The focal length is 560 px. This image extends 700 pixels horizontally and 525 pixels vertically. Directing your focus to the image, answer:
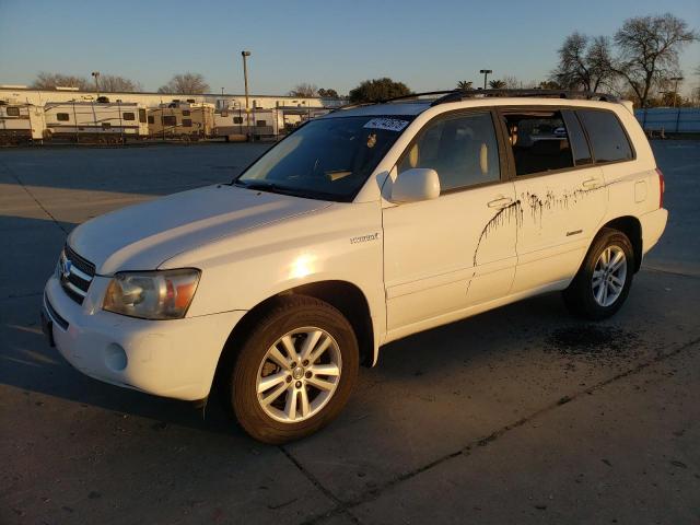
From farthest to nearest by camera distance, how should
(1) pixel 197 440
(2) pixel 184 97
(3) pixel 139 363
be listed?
(2) pixel 184 97, (1) pixel 197 440, (3) pixel 139 363

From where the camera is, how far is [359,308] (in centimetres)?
324

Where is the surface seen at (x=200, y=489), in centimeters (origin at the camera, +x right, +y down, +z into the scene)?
(-70, 106, 263)

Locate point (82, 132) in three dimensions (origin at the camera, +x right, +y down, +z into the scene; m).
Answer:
(-19.53, -9.47, 41.19)

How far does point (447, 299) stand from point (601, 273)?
1.82 metres

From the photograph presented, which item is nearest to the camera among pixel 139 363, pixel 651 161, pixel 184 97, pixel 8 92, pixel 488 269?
pixel 139 363

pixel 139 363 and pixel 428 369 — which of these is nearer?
pixel 139 363

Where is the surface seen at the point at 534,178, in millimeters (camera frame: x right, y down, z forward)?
(1289, -585, 3943)

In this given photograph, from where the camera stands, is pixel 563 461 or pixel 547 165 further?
pixel 547 165

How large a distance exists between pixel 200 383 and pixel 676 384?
117 inches

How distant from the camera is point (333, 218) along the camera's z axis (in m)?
3.03

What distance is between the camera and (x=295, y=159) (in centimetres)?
405

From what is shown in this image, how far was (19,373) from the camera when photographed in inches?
150

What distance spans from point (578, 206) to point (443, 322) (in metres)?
1.46

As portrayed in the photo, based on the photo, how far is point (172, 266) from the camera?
2.61 m

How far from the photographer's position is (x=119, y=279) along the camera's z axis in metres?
2.68

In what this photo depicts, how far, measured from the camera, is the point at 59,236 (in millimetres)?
7957

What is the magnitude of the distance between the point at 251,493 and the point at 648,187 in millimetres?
4032

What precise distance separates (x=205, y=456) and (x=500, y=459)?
1.50 m

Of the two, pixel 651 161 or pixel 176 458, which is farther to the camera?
pixel 651 161

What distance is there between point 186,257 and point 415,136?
5.23 ft

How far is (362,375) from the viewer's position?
3.83 m

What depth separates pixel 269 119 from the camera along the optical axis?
49.3m
